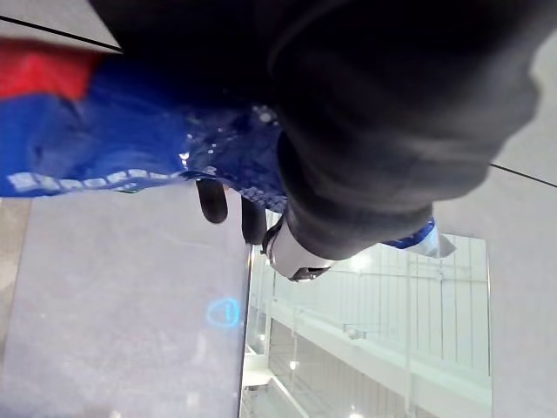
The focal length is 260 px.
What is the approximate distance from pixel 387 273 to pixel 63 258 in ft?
1.843

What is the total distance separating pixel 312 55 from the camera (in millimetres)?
49

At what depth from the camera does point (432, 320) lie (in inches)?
23.86

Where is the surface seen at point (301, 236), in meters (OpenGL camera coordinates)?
(0.006, -0.006, -0.091)

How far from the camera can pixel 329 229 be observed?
0.253 ft

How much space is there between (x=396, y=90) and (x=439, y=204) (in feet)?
2.045

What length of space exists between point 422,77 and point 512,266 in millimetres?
815

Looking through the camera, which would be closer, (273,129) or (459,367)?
(273,129)

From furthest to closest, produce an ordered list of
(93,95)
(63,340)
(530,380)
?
1. (530,380)
2. (63,340)
3. (93,95)

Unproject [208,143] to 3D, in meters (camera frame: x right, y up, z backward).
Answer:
(-0.023, 0.022, -0.078)

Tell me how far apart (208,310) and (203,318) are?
12 millimetres

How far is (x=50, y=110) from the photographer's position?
56 millimetres

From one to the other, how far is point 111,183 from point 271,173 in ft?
0.150

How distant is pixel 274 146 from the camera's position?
0.265 ft

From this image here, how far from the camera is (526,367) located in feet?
2.000

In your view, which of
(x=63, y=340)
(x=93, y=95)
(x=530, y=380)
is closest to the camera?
(x=93, y=95)

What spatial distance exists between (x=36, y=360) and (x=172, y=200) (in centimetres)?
22.7

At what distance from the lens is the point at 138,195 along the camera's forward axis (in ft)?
1.133

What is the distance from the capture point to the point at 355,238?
7.9 centimetres

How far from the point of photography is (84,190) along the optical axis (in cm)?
6.9

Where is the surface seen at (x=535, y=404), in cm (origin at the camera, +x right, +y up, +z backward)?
(56.9, -42.1, -57.9)

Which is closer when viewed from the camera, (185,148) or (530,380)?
(185,148)

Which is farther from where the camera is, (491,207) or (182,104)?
(491,207)
